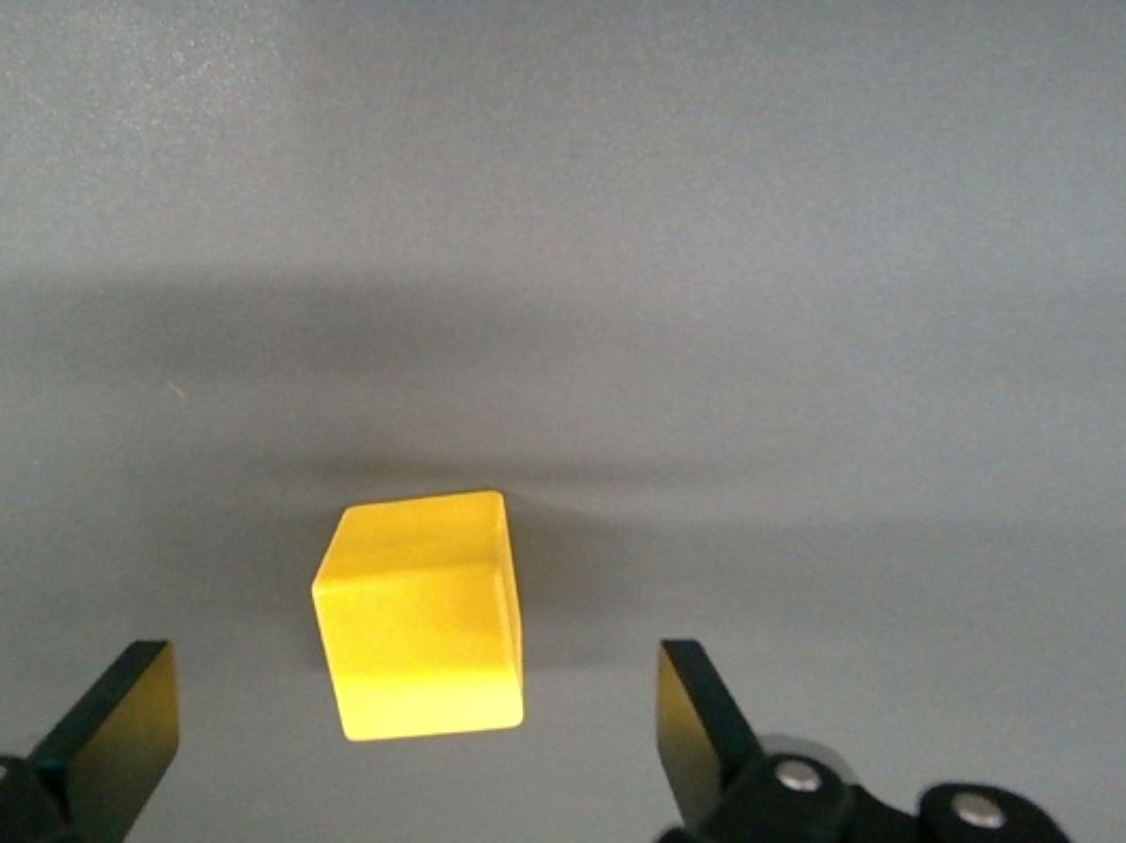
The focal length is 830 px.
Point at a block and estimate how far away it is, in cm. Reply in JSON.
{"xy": [417, 597], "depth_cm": 20.9}
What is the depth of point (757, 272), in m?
0.234
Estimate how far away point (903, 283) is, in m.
0.233
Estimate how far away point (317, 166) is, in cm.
23.2
